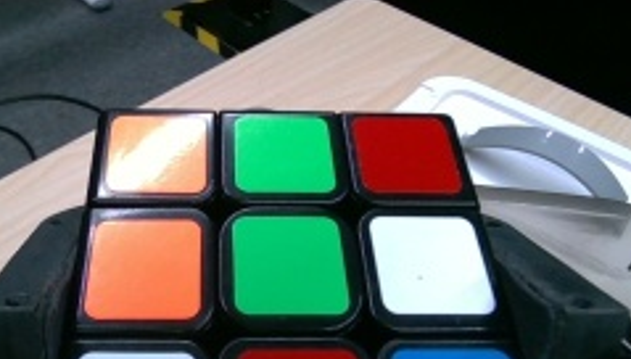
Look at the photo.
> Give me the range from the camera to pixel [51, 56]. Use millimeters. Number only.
1559
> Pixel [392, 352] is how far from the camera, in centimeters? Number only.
7.9
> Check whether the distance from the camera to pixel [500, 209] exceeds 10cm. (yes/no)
Yes
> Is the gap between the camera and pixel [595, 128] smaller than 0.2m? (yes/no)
No
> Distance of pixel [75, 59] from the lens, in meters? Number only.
1.562
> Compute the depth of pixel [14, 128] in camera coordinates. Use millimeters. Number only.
1327
